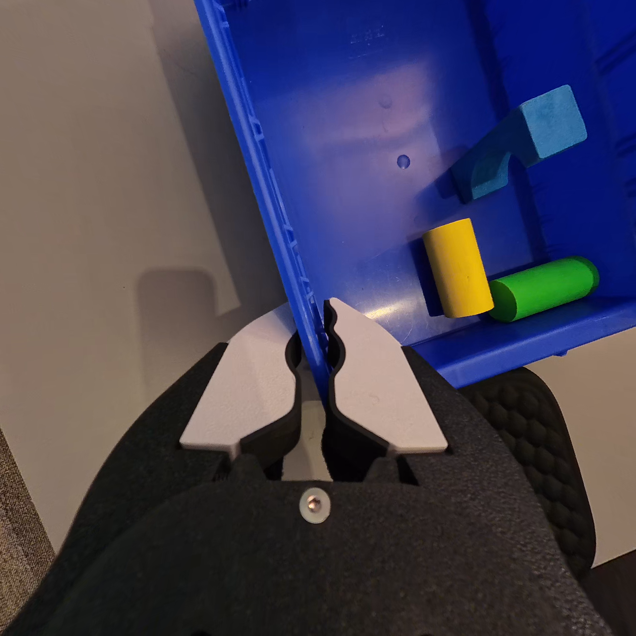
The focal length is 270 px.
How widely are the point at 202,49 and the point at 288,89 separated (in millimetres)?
62

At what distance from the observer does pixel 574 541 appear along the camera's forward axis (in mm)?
198

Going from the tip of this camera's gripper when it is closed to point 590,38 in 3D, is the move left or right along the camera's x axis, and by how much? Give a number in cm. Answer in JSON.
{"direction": "right", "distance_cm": 15.3}

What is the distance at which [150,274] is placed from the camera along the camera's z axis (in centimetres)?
18.4

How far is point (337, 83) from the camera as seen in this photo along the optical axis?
187 millimetres

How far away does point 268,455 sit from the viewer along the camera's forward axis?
0.230 feet

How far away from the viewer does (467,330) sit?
0.646 ft

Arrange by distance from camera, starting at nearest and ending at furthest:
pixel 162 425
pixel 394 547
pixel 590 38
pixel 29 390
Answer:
pixel 394 547 → pixel 162 425 → pixel 590 38 → pixel 29 390

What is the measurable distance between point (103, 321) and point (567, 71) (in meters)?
0.334

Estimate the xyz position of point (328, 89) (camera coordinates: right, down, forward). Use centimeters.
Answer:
(0.7, -16.0, 18.7)

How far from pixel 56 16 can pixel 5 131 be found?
0.267ft

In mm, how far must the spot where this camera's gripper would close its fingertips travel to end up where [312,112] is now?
142

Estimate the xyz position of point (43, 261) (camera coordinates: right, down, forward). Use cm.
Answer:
(-18.3, -3.7, 17.7)

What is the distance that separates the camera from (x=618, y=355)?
21.5 cm

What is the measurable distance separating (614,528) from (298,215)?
0.358 metres

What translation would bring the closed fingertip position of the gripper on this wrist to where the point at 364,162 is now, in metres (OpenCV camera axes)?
(0.034, -0.104, 0.046)

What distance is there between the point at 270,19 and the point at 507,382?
301mm

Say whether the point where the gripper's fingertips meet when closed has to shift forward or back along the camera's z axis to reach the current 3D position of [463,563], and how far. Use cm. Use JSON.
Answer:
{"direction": "back", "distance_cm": 10.1}

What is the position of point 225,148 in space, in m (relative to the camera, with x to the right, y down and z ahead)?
(-0.064, -0.117, 0.185)

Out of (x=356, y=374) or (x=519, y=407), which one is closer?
(x=356, y=374)

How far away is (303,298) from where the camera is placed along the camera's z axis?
107 millimetres

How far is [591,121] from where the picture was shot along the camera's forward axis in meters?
0.159

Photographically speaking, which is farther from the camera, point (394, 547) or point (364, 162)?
point (364, 162)

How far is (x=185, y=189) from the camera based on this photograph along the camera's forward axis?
0.184 m

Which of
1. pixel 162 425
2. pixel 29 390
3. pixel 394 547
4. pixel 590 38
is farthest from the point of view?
pixel 29 390

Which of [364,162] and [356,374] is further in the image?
[364,162]
